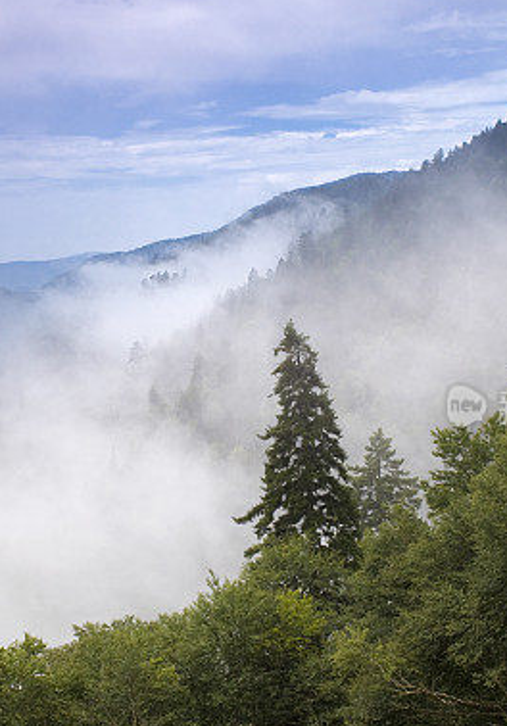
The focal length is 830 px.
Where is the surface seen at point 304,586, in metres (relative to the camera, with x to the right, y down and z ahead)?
(1.54, 6.86, 24.87)

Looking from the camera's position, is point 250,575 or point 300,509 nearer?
point 250,575

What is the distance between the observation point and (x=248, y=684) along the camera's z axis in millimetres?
19847

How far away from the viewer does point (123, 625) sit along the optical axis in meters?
20.5

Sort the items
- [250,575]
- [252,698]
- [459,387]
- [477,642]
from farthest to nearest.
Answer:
1. [459,387]
2. [250,575]
3. [252,698]
4. [477,642]

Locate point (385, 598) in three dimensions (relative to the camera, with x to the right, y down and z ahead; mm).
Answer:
(3100, 5592, 19341)

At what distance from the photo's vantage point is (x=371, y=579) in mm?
19541

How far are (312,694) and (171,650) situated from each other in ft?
11.7

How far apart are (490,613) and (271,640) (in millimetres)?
6644

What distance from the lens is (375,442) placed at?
167 feet

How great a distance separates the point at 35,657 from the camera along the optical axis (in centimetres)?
2029

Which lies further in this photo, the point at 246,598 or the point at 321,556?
the point at 321,556

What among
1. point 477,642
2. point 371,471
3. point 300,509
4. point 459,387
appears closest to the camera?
point 477,642

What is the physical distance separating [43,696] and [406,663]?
8.28 m

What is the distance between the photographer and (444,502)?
62.9 feet

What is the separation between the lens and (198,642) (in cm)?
1989

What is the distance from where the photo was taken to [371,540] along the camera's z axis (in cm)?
2048

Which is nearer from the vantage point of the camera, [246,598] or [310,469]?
[246,598]

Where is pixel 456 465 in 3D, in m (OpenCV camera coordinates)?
(4.80, 2.48, 19.66)

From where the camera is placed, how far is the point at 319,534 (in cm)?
2986

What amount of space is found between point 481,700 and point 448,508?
13.9 feet

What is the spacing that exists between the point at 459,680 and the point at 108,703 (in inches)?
306

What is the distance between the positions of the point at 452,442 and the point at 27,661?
1110cm
